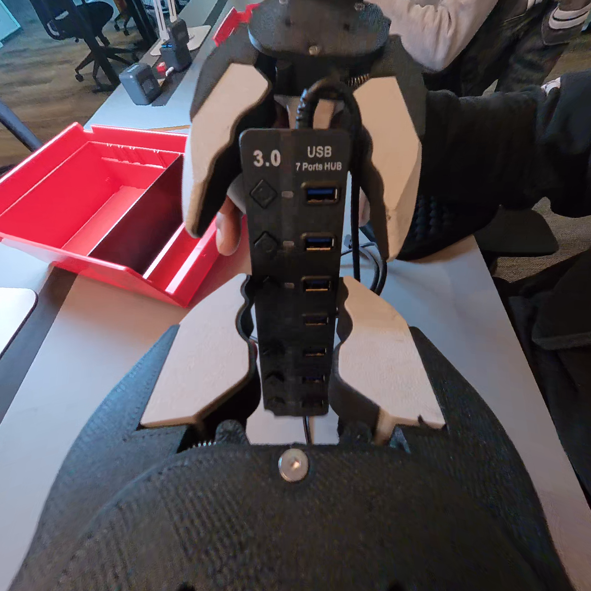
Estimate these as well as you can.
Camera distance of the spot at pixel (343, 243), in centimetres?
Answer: 34.8
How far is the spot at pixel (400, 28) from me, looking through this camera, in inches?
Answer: 23.5
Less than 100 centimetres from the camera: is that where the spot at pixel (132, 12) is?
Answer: no
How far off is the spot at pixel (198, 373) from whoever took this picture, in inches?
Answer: 2.9
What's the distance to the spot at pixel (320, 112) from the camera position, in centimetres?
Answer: 13.5
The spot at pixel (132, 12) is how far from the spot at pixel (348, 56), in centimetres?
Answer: 433.7
